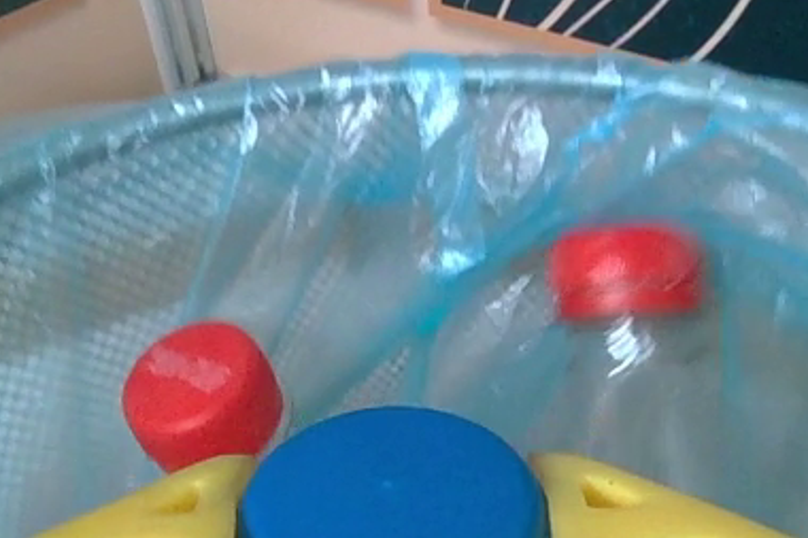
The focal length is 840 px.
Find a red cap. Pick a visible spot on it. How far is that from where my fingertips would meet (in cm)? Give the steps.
Where the fingertips would meet: at (392, 508), depth ≈ 9.3 cm
Red cap: at (200, 392), depth ≈ 16.3 cm
Ahead = object depth − fingertip depth = 16.3 − 9.3 = 7.0 cm
Right of the fingertips ≈ -3.6 cm
Down from the fingertips ≈ 0.3 cm
Distance = √(ahead² + right² + down²) = √(7.0² + (-3.6)² + 0.3²) = 7.9 cm
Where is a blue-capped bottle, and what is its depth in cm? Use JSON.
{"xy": [396, 524], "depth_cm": 7.5}
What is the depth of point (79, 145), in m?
0.18
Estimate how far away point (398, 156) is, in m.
0.18
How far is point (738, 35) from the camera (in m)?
0.47
